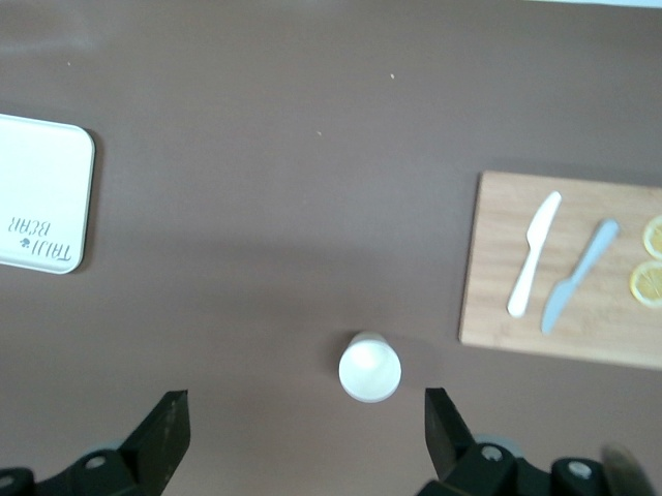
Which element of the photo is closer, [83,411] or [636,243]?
[636,243]

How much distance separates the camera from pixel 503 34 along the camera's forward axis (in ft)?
1.768

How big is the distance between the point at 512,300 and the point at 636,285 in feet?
0.546

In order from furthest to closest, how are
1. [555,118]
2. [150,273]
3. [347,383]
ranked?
1. [150,273]
2. [555,118]
3. [347,383]

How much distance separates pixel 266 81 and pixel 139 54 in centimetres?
19.2

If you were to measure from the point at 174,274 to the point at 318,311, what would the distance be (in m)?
0.220

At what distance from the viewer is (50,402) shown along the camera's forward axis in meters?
0.618

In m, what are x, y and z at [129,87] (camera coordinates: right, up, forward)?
(-0.296, 0.237, 0.578)

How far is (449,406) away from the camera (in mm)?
131

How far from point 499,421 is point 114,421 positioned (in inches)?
22.79

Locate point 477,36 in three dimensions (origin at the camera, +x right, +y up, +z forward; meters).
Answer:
(0.196, 0.291, 0.541)

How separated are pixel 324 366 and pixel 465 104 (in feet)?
1.379

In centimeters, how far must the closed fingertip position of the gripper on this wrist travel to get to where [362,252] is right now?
41.4

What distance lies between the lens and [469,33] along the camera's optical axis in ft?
1.778

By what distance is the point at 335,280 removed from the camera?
57.6cm

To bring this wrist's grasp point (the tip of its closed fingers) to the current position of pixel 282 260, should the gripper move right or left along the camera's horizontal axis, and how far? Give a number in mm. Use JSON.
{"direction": "left", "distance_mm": 62}

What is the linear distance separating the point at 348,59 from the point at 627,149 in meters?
0.399

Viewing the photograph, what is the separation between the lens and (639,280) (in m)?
0.535

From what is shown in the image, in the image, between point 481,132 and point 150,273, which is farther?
point 150,273

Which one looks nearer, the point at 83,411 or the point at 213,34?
the point at 213,34

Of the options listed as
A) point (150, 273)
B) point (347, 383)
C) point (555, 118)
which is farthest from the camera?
point (150, 273)

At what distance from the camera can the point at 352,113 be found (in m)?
0.559

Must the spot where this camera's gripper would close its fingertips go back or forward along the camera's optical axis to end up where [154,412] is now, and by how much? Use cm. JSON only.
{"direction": "back", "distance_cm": 3.4}

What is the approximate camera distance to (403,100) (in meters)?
0.553

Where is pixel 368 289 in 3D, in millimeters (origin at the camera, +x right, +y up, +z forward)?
(51, -58, 574)

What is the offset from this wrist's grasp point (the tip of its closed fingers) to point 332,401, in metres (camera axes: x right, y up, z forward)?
(0.010, -0.164, 0.424)

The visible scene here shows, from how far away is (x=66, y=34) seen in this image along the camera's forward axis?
579 millimetres
